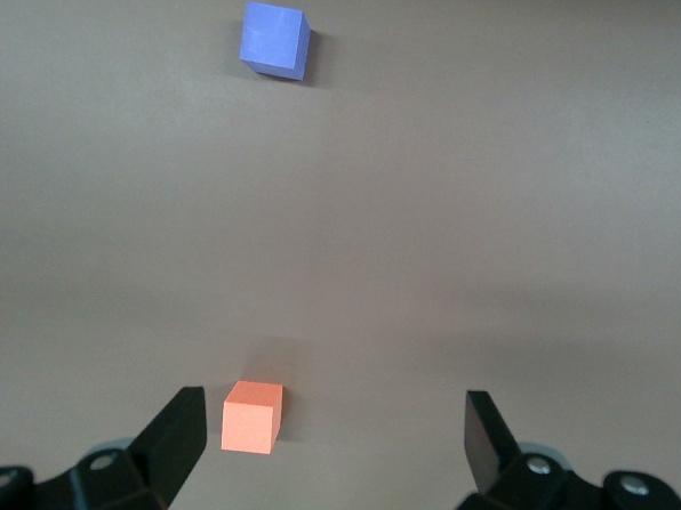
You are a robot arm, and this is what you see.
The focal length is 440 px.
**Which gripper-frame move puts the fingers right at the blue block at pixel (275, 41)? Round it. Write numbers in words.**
left by eight centimetres, up by twenty-three centimetres, forward by thirty-three centimetres

